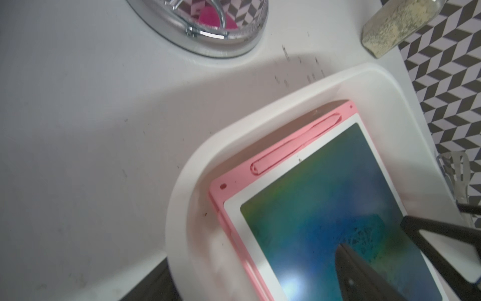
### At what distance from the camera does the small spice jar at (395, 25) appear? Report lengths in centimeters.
28.4

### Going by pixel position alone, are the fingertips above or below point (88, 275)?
above

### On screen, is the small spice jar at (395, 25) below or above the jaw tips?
above

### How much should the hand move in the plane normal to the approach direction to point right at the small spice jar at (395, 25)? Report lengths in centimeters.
24.6 to the right, 14.7 up

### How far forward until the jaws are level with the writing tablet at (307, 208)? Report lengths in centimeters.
4.6

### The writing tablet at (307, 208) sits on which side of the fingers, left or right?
right

